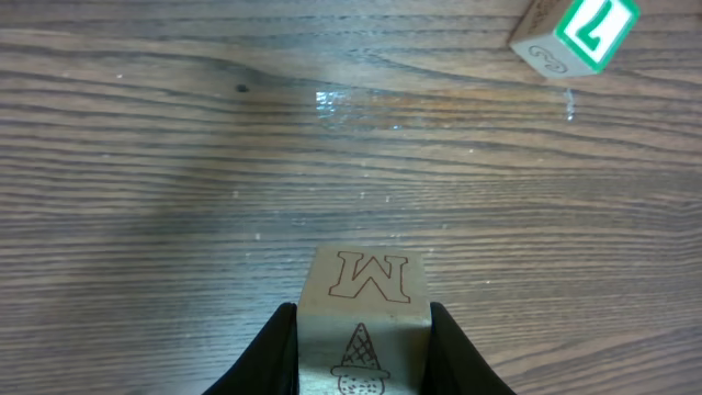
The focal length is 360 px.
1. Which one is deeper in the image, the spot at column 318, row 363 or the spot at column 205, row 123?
The spot at column 205, row 123 is further away.
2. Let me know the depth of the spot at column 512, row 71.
The spot at column 512, row 71 sits about 7 inches away.
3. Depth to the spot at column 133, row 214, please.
Looks like 6 inches.
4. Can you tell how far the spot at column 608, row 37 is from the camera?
Roughly 6 inches.
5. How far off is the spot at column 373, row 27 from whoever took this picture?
6 inches.
